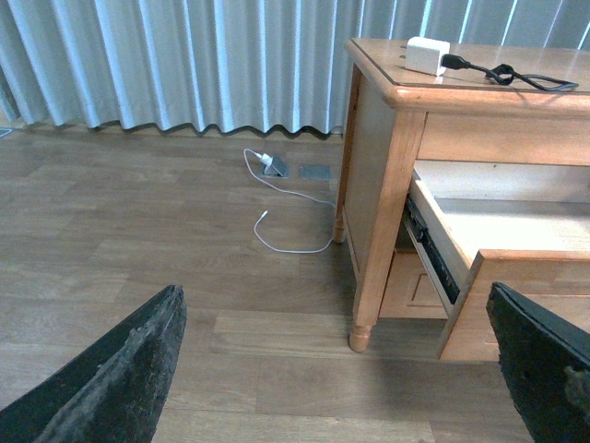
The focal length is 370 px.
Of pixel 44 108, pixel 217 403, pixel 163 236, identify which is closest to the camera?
pixel 217 403

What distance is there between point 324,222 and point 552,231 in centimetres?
63.1

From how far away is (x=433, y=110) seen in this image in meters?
0.425

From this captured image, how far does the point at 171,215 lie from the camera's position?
3.642 ft

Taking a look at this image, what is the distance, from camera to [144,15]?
1382 millimetres

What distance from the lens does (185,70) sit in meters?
1.508

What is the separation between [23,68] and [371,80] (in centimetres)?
166.6

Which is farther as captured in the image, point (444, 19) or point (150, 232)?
point (444, 19)

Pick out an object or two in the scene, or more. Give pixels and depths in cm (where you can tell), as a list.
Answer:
- wood-pattern floor (139,232): 103.9 cm
- thin white cable (295,252)
- pleated curtain (167,55): 149.0 cm

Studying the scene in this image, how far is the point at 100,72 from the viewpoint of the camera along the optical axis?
152.6cm

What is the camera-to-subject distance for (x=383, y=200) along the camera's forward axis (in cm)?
50.7

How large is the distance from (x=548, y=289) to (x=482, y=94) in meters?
0.224

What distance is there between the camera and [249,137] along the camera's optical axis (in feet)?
5.441

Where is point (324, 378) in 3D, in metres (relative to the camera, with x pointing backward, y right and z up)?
(-0.673, 0.053, -0.279)

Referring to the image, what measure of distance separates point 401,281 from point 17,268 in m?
0.912

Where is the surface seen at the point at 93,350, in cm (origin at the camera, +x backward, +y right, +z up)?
(-7.1, -3.9, -2.4)

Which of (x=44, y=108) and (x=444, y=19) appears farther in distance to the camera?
(x=44, y=108)

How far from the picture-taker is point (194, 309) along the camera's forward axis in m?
0.810
